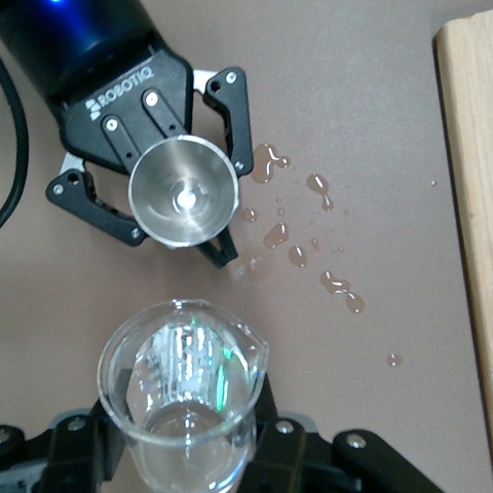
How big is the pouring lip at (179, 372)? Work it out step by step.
True span: about 5.8 cm
Opposite edges: (103, 353), (260, 392)
Span in the image = sqrt((260 - 103)^2 + (392 - 353)^2) = 162 px
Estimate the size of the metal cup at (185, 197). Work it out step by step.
True span: about 4.3 cm
Opposite edges: (164, 139), (202, 242)
Span in the image = sqrt((202 - 164)^2 + (242 - 139)^2) = 110 px
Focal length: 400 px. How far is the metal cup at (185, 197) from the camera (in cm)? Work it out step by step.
Depth = focal length * true span / span in the image = 400 * 4.3 / 110 = 15.6 cm
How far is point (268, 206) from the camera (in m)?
0.297
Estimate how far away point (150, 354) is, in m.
0.146
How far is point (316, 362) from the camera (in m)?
0.300
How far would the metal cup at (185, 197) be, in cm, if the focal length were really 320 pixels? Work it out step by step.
Depth = focal length * true span / span in the image = 320 * 4.3 / 110 = 12.5 cm
